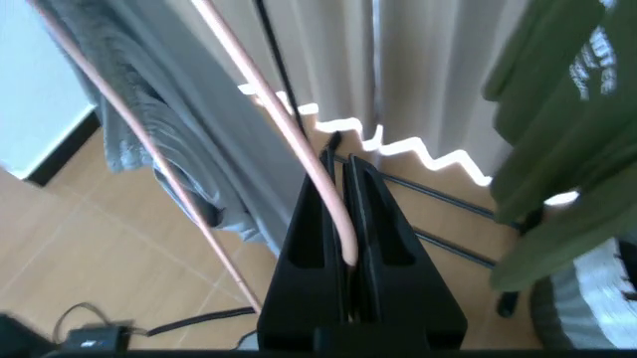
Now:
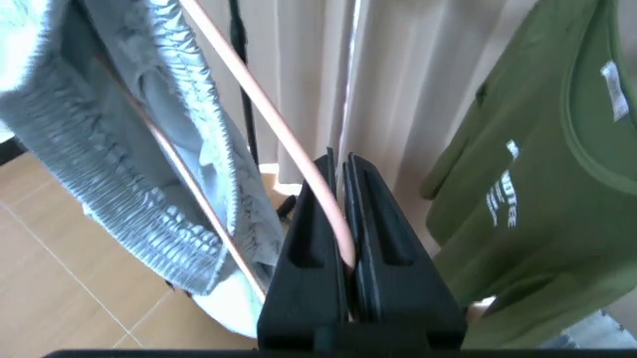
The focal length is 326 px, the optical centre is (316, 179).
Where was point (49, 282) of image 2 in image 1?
[138, 255]
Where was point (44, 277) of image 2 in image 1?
[132, 251]
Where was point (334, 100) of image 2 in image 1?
[361, 15]
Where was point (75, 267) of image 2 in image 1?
[154, 238]
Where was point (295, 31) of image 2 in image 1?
out of view
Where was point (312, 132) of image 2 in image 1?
[343, 58]
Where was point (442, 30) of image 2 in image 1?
out of view
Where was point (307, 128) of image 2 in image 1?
[337, 56]
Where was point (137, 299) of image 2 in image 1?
[215, 256]
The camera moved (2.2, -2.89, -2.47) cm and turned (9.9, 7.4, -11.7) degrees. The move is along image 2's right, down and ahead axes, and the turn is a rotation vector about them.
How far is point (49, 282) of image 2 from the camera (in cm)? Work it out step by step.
Match in image 1: (138, 255)
Lens distortion: small
With the camera's turn undone = (138, 255) rotated by (-9.9, -7.4, 11.7) degrees = (48, 278)
Disparity in y = 278 - 282 = -4 px, too small to triangulate
Estimated depth ≈ 116.8 cm
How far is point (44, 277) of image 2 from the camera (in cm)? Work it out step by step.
Match in image 1: (132, 251)
Lens distortion: small
With the camera's turn undone = (132, 251) rotated by (-9.9, -7.4, 11.7) degrees = (42, 272)
Disparity in y = 272 - 277 = -5 px, too small to triangulate
Estimated depth ≈ 117.9 cm
